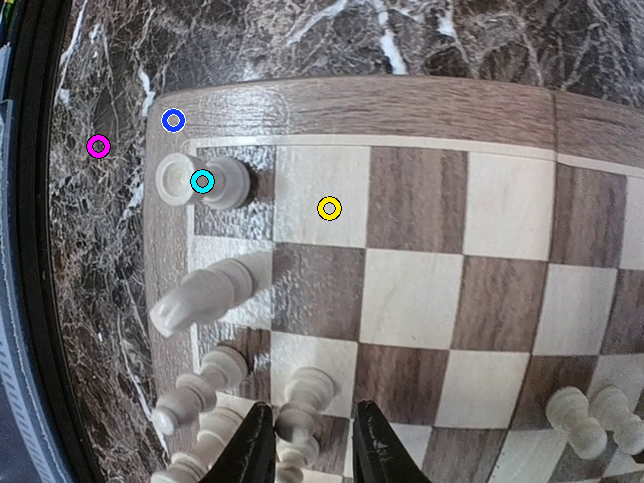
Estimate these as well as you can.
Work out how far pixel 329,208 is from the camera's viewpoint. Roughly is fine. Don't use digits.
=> One hundred four millimetres
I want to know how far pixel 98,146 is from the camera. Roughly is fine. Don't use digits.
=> One hundred fifty-three millimetres
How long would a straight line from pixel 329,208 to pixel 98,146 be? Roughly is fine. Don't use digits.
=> One hundred thirty-four millimetres
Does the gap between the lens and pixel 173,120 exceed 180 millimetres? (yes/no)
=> No
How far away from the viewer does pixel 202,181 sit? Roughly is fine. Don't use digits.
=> Eighty-three millimetres
